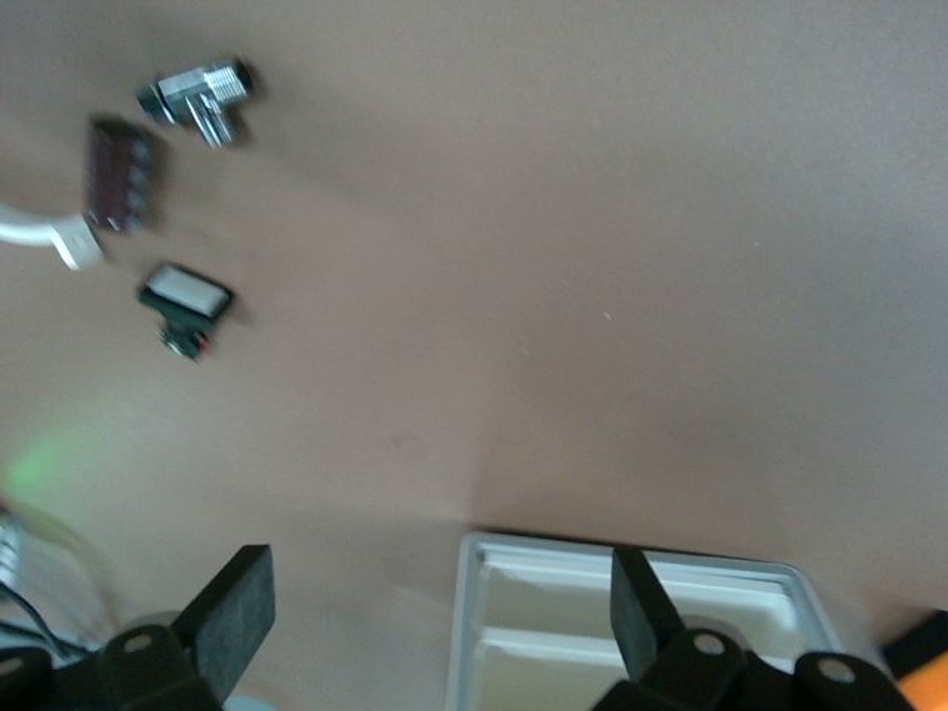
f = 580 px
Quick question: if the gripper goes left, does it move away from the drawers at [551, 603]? yes
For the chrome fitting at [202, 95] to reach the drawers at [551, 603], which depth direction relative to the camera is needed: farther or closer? farther
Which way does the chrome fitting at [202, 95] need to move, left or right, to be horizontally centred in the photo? right
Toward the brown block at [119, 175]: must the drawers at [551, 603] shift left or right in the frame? left
